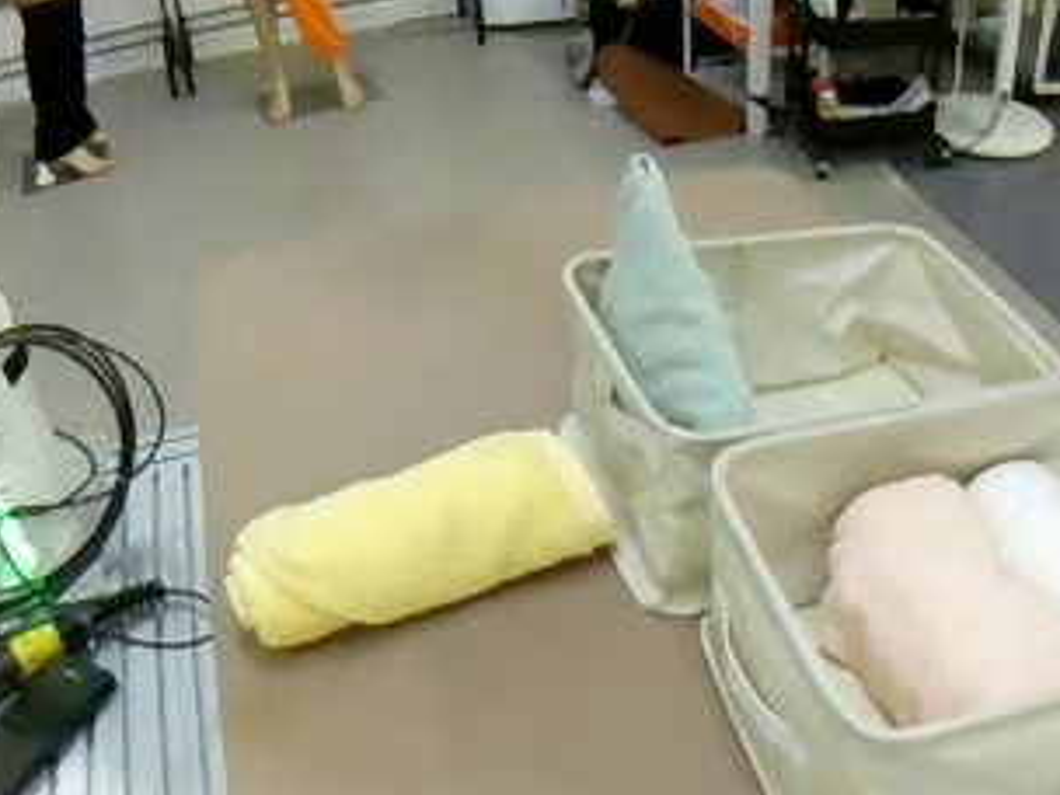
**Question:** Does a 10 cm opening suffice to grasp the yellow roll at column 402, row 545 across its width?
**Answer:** yep

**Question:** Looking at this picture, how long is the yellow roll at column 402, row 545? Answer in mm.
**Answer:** 229 mm

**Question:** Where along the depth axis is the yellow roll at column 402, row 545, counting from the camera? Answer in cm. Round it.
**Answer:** 73 cm

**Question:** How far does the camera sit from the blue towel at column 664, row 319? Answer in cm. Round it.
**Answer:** 78 cm

